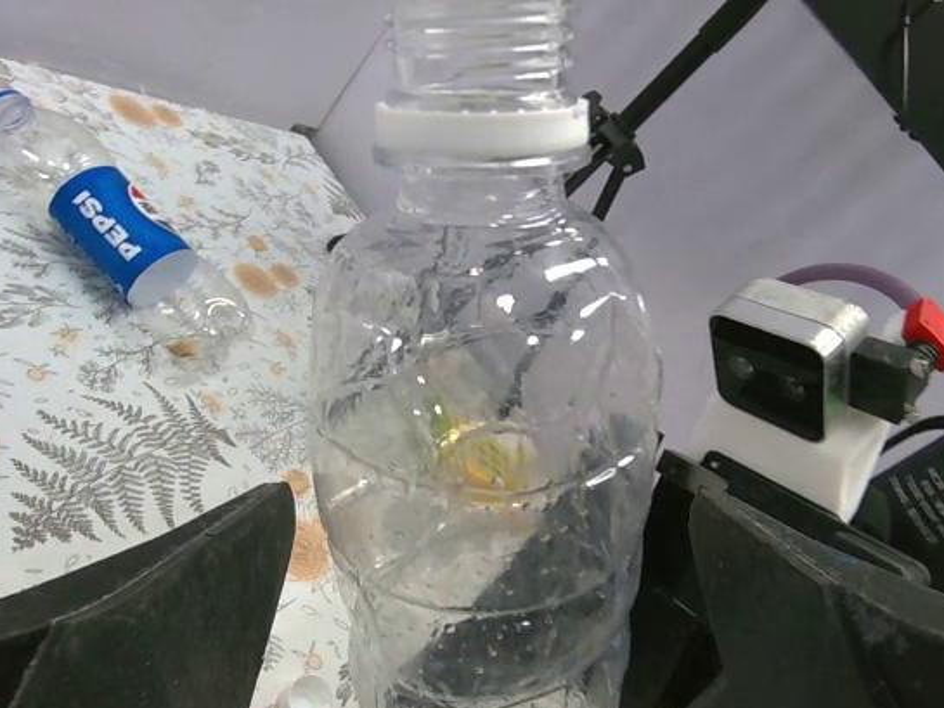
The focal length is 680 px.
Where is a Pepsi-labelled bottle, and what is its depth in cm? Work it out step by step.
Pixel: (191, 310)
Edge pixels: (80, 245), (139, 191)
Apparent size = √((139 - 80)² + (245 - 191)²) = 80 px
Real size ≈ 5.3 cm
Distance = focal length · real size / apparent size = 680 · 5.3 / 80 = 45.0 cm
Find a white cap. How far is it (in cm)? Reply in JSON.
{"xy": [307, 700], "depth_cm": 39.0}
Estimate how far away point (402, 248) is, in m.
0.10
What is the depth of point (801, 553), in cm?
10.3
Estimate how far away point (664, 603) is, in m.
0.23
